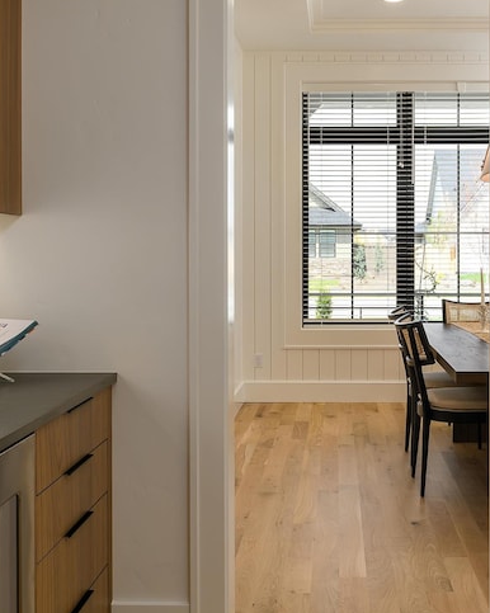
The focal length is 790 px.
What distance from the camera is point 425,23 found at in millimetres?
5637

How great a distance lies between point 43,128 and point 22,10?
1.21ft

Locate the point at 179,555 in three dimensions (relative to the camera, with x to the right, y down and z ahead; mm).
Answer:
(-199, 759, 2462)

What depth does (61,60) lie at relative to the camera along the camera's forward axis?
7.91ft

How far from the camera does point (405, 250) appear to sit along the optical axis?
644 cm

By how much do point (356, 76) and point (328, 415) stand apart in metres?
2.72

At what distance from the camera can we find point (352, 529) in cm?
360

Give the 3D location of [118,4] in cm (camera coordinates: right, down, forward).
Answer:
(-39, -93, 239)

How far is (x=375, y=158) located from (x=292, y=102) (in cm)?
82

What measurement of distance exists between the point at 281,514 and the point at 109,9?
8.04 ft

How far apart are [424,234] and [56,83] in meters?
4.50

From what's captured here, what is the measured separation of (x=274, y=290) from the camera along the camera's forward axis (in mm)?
6448

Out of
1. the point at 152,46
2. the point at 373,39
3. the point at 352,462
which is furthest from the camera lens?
the point at 373,39

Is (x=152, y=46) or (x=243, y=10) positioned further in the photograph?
(x=243, y=10)

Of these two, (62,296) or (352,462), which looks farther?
(352,462)

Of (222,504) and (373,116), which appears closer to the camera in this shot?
(222,504)

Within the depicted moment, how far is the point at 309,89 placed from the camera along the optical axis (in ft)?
20.9

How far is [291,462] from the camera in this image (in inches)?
186

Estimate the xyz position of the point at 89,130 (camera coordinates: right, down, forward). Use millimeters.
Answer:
(-481, -547, 2420)

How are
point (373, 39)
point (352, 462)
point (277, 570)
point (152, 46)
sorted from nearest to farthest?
point (152, 46)
point (277, 570)
point (352, 462)
point (373, 39)

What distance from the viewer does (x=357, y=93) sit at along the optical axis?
20.9 ft

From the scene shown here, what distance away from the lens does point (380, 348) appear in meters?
6.37

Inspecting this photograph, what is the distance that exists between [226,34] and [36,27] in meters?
0.59
